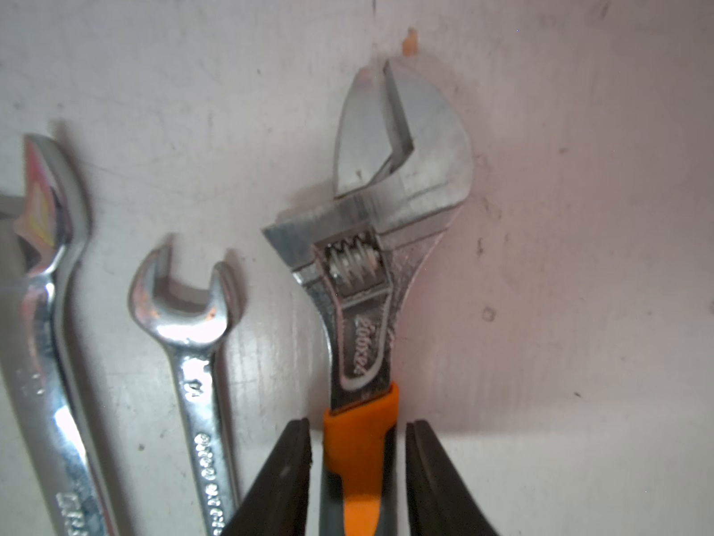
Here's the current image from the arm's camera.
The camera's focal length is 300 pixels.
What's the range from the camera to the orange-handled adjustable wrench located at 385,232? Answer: About 8.0 centimeters from the camera.
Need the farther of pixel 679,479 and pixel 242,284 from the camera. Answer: Pixel 679,479 is farther.
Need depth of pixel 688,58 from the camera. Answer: The depth is 8.2 centimeters.
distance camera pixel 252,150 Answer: Around 8.3 centimeters.
